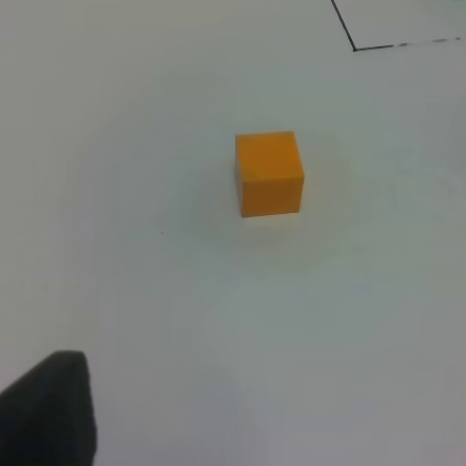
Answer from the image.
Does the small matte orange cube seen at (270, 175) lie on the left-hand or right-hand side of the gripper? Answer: left
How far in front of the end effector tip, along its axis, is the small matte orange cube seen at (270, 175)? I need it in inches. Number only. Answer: 9.9
